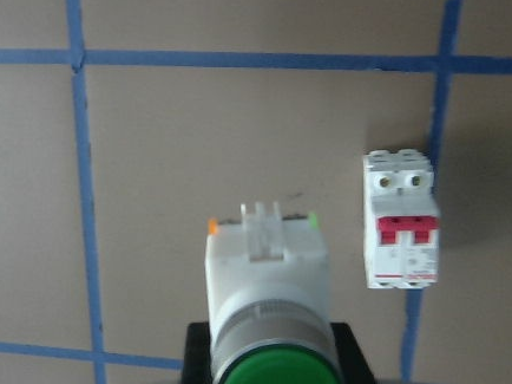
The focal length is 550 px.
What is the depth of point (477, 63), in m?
0.336
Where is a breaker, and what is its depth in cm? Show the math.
Location: (401, 213)
Edge pixels: (401, 150), (402, 287)
Size in the image = √((402 - 401)² + (287 - 150)²) = 137 px
Physical size ≈ 8.4 cm
Depth = focal length × physical size / size in the image = 550 × 8.4 / 137 = 33.7 cm
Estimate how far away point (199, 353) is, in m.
0.136
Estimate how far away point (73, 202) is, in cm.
40.5
